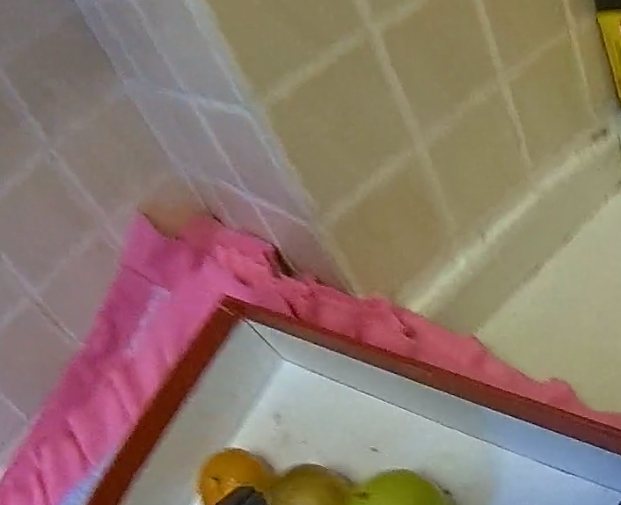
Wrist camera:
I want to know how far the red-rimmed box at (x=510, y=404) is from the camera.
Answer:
roughly 25.2 cm
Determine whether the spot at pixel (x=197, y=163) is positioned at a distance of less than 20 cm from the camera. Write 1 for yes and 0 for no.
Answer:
0
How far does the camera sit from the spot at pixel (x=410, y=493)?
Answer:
roughly 26.5 cm
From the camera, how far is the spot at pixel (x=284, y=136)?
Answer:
roughly 32.3 cm
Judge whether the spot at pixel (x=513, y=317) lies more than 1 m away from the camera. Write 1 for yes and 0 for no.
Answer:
0
